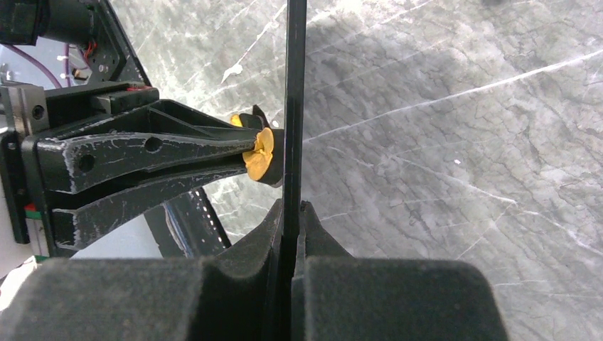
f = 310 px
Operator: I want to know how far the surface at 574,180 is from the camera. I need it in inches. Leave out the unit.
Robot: 7.7
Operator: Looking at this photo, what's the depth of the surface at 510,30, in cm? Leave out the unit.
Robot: 20.8
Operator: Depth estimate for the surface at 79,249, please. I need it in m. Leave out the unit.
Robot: 0.137
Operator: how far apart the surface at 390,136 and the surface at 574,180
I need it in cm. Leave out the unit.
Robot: 12.3
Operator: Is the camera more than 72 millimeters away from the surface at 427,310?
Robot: Nope
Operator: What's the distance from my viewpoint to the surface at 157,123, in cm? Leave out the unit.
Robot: 18.7
